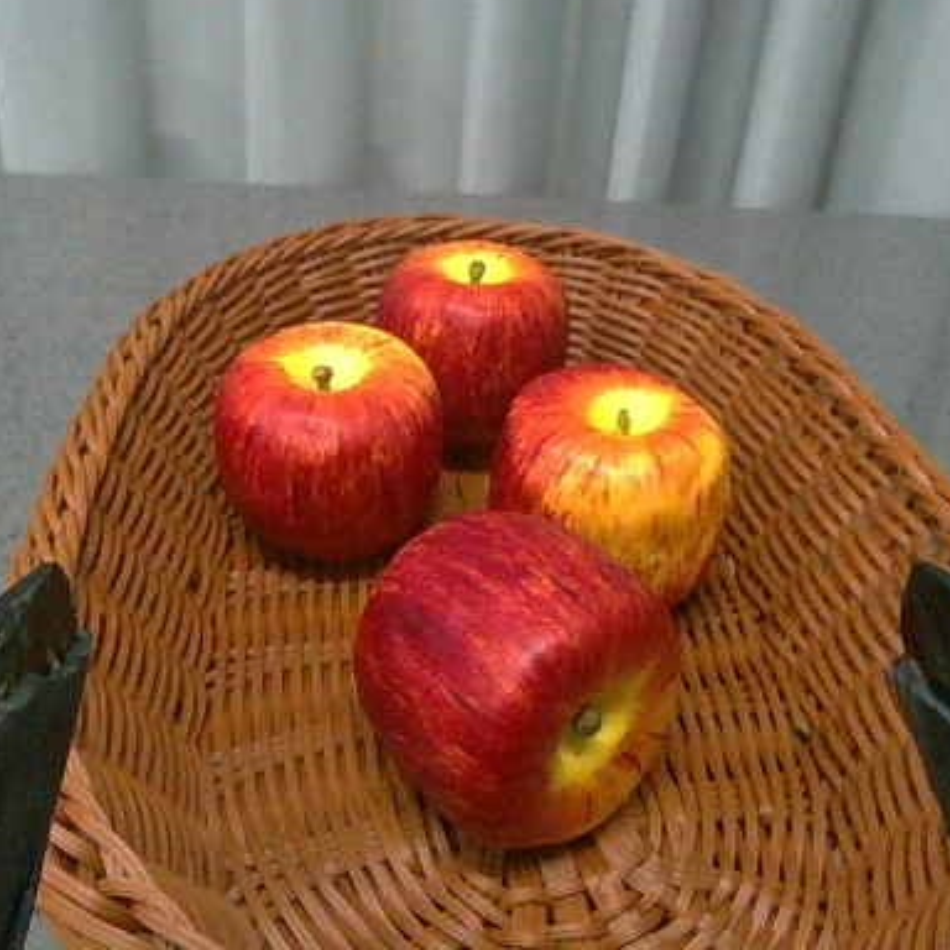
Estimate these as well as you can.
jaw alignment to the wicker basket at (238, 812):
1.7in to the left; 5.4in down
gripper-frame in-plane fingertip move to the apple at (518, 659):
0.7in to the right; 3.1in down
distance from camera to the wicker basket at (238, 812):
9.2in
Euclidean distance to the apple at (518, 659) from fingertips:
4.0in
